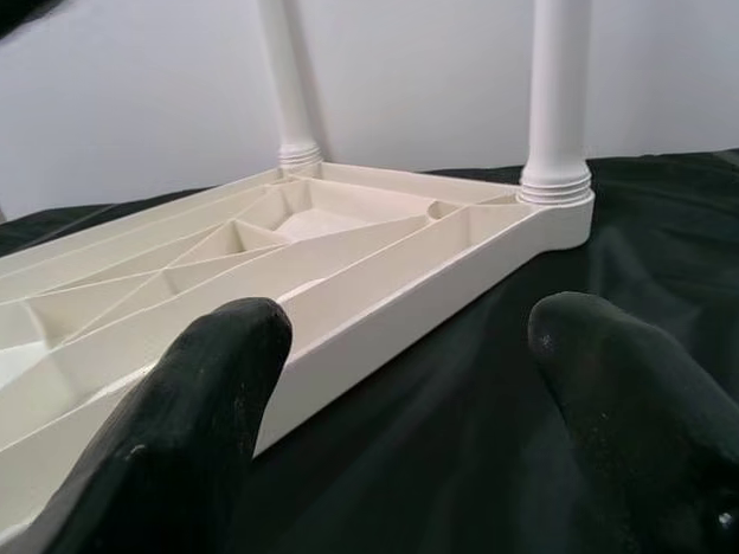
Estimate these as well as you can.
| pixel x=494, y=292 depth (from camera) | 11.6 inches |
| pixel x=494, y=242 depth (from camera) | 11.0 inches |
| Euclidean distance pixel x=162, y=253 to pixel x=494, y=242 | 10.1 inches |
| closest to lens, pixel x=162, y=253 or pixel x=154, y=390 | pixel x=154, y=390 |
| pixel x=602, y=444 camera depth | 3.0 inches |
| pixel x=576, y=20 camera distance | 11.3 inches |
